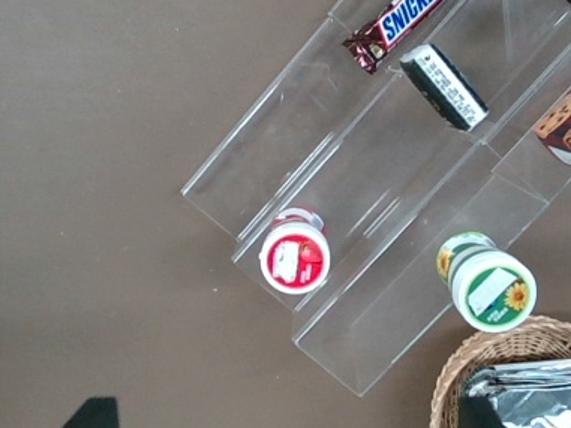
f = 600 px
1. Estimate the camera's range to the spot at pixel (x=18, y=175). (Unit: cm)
The camera is 62.5 centimeters from the spot at pixel (x=18, y=175).
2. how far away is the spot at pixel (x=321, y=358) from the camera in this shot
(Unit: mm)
About 602 millimeters.
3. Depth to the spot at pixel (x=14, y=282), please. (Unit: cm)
I'd say 65.1 centimeters.
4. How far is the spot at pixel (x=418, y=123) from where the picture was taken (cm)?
It's about 59.0 centimeters away.
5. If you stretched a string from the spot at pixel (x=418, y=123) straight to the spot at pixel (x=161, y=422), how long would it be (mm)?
I get 428 millimeters.
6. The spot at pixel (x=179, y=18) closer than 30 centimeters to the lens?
no
